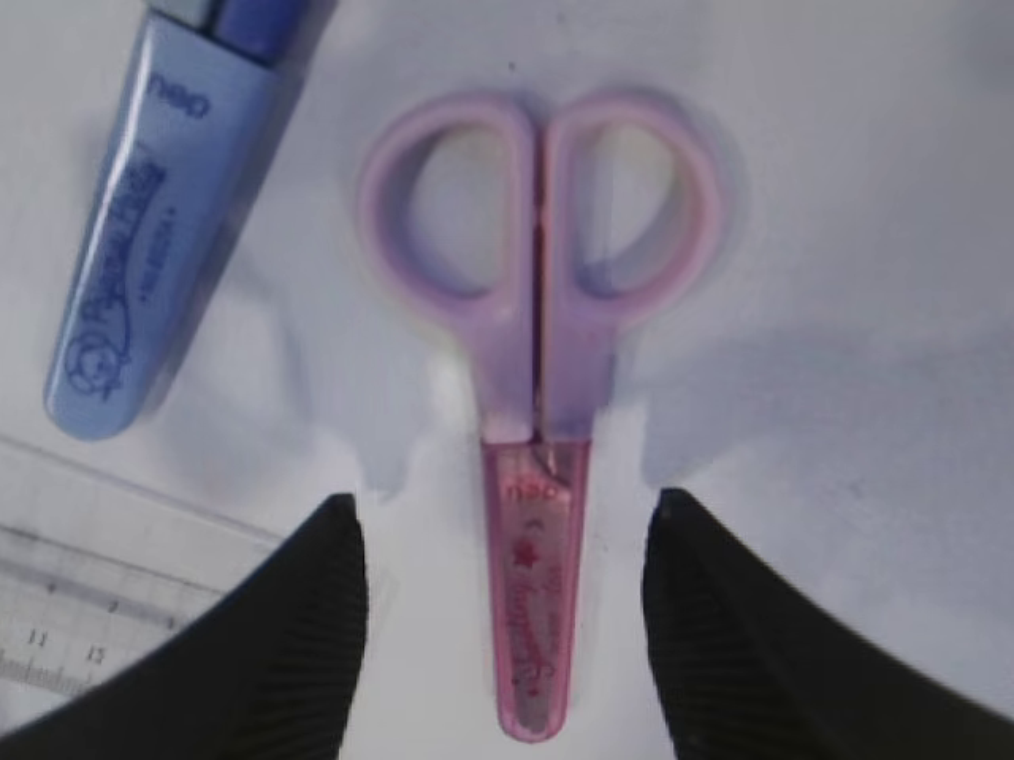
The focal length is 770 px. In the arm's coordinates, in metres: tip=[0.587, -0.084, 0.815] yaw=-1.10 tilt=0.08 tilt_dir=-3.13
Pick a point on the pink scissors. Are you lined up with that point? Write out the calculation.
Pink scissors: at (539, 396)
Going straight down, the gripper lands at: (503, 472)
Gap right in the picture ≈ 0.006 m
Gap up in the picture ≈ 0.012 m
Picture right, in the arm's axes = (cos(yaw), sin(yaw)) = (cos(-1.10), sin(-1.10)) = (0.454, -0.891)
Picture up, in the arm's axes = (-sin(yaw), cos(yaw)) = (0.891, 0.454)
Move = gap right × picture right + gap up × picture up = 0.006 × (0.454, -0.891) + 0.012 × (0.891, 0.454) = (0.013, 0.000) m
New position = tip + move = (0.587, -0.084) + (0.013, 0.000) = (0.600, -0.084) m
Length of the move = √(0.013² + 0.000²) = 0.013 m
Lined up (within 0.02 m)? 0.013 < 0.02, so yes
